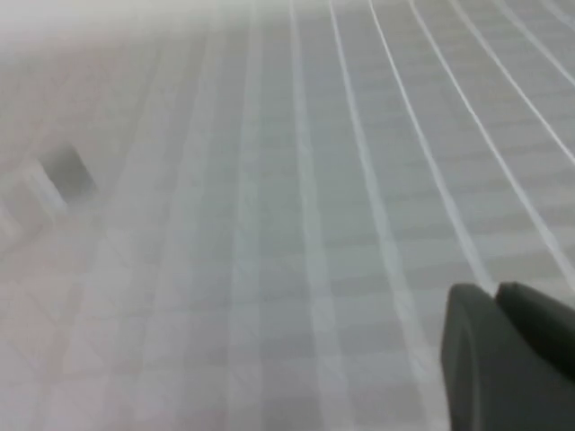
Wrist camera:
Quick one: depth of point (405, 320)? 30.0 cm
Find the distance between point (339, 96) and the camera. 51.0 cm
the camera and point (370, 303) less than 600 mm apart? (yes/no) Yes
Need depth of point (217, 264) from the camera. 36.5 cm
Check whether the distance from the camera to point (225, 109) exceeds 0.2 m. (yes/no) Yes
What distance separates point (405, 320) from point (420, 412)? 5.6 cm
